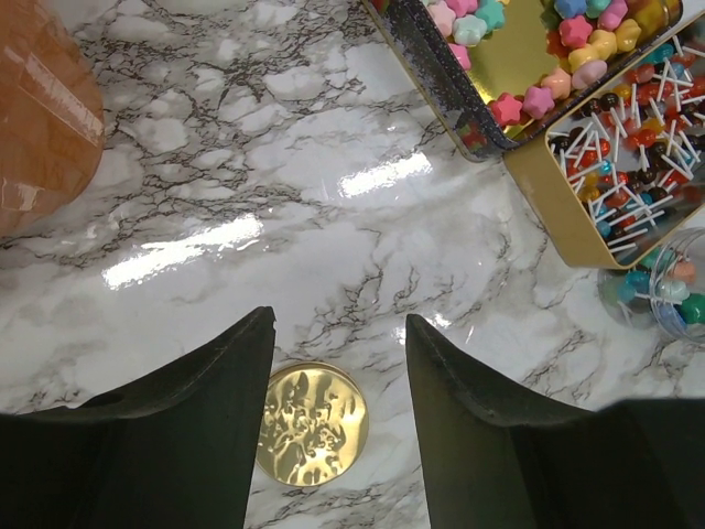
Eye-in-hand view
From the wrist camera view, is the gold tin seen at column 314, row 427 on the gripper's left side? Yes
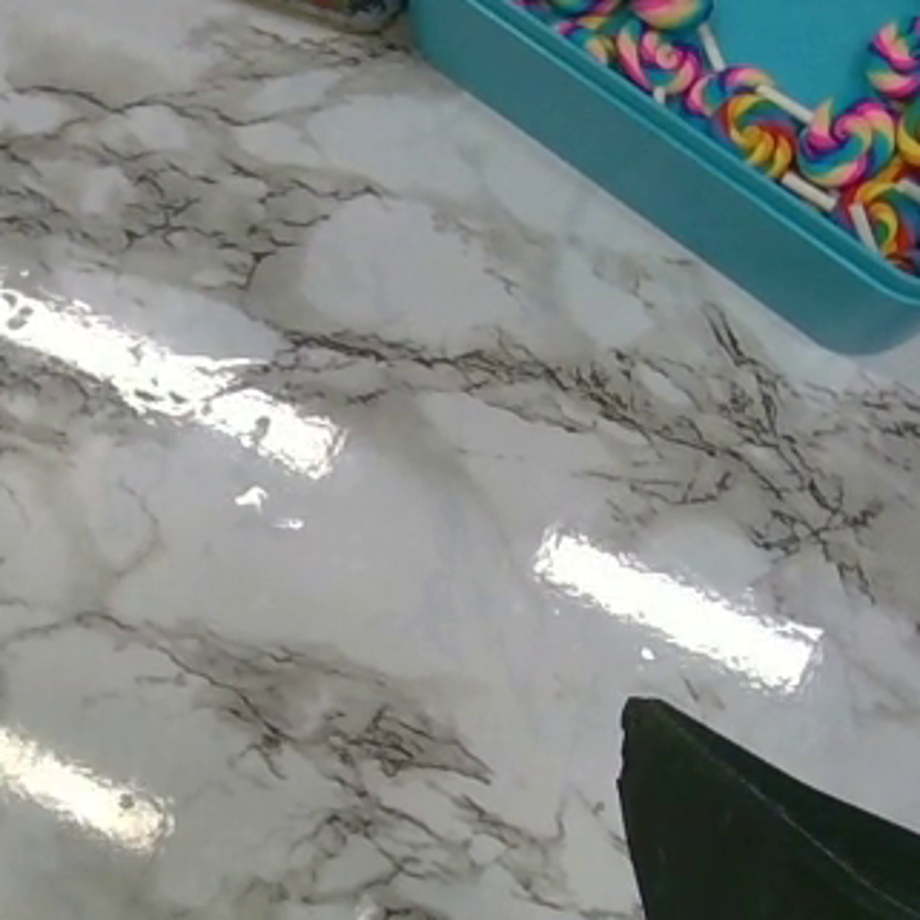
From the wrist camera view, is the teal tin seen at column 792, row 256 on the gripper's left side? No
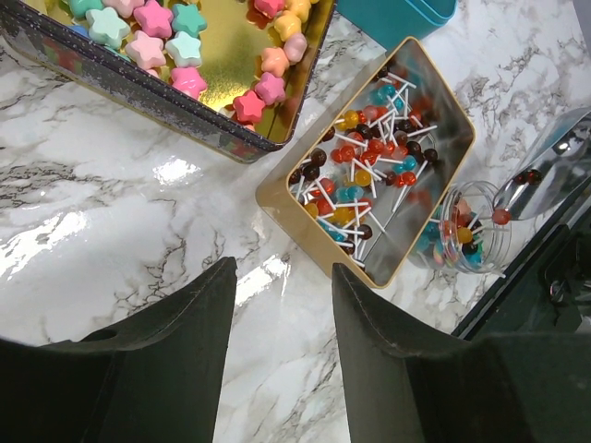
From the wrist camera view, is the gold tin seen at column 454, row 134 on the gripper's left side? No
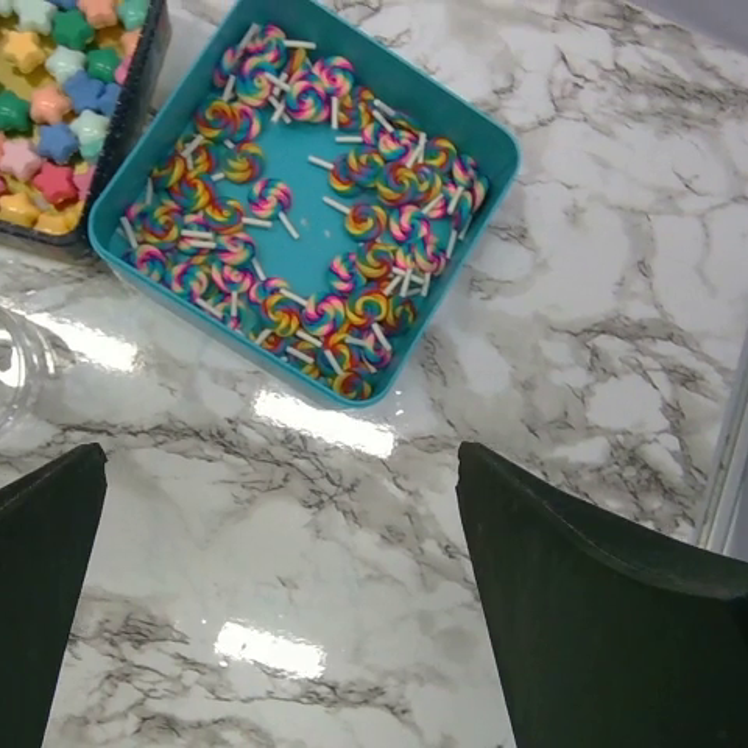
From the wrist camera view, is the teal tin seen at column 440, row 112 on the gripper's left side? No
